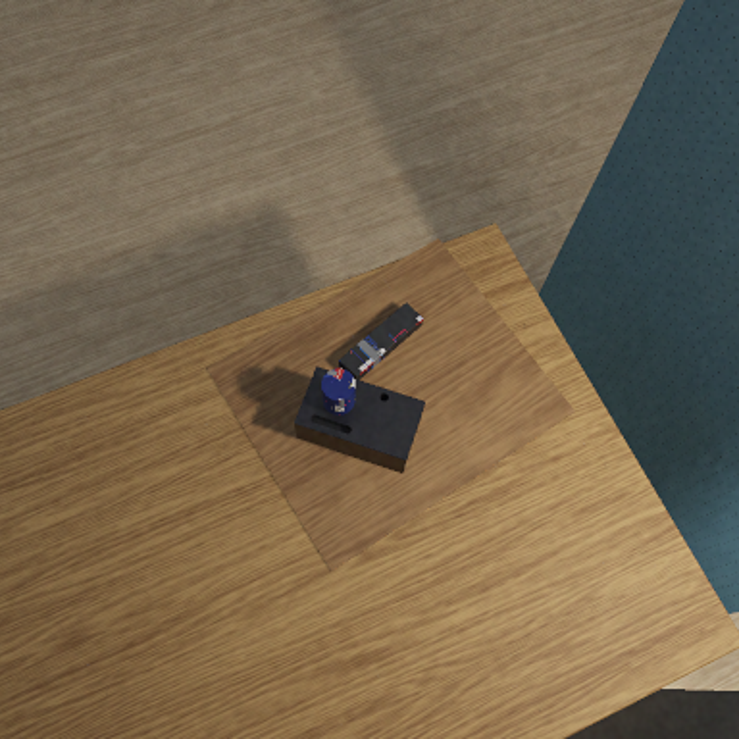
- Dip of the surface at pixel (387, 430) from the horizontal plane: 0°
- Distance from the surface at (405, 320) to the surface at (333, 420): 19.3 cm
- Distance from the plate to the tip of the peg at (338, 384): 5.6 cm
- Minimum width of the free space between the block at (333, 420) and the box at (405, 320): 1.8 cm
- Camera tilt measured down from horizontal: 68°
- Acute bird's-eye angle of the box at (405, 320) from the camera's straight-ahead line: 43°
